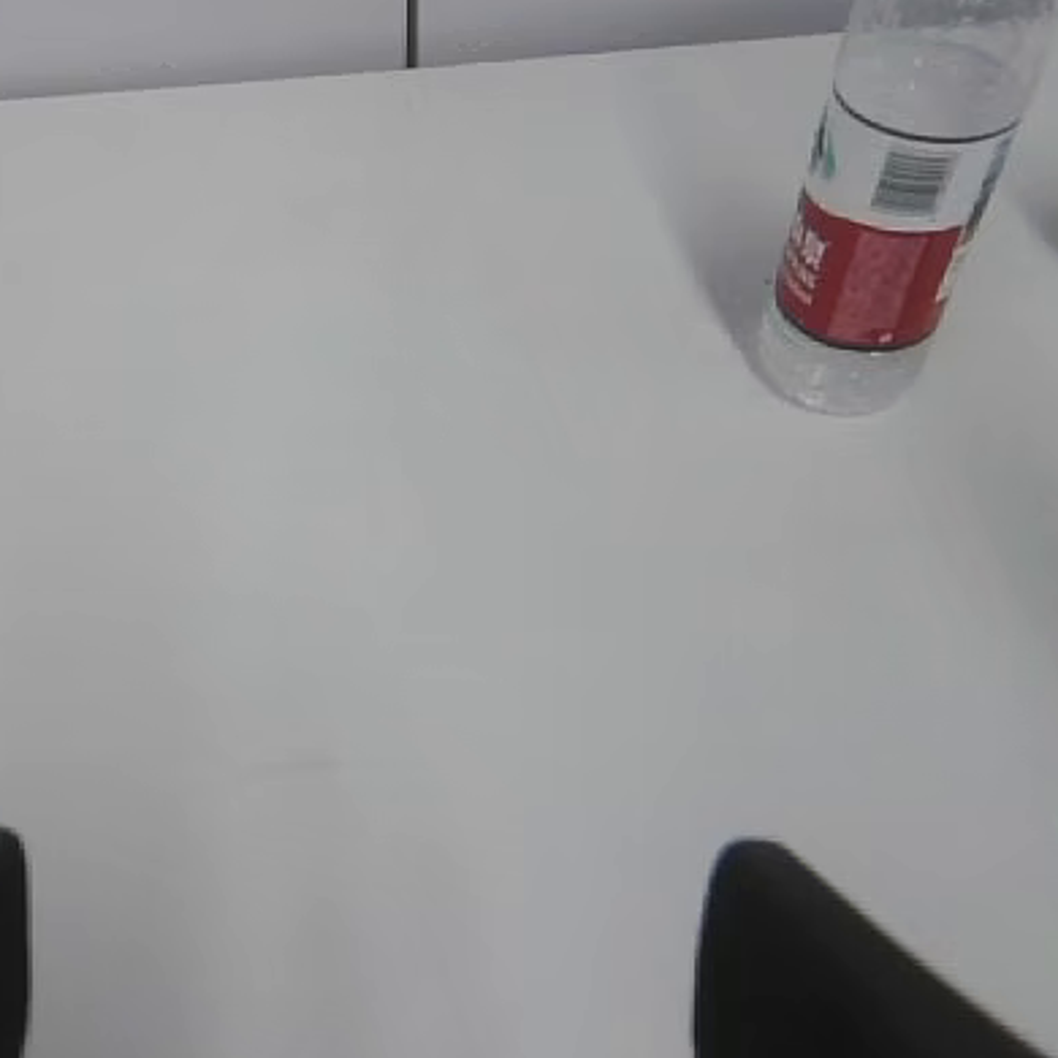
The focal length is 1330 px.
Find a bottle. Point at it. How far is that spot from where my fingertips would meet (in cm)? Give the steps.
Where the fingertips would meet: at (375, 895), depth ≈ 12.0 cm
Bottle: at (956, 17), depth ≈ 39.8 cm
Ahead = object depth − fingertip depth = 39.8 − 12.0 = 27.8 cm
Right of the fingertips ≈ 17.7 cm
Down from the fingertips ≈ -18.7 cm
Distance = √(ahead² + right² + down²) = √(27.8² + 17.7² + (-18.7)²) = 37.9 cm
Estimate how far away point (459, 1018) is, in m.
0.36
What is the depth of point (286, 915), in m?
0.38
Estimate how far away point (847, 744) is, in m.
0.41
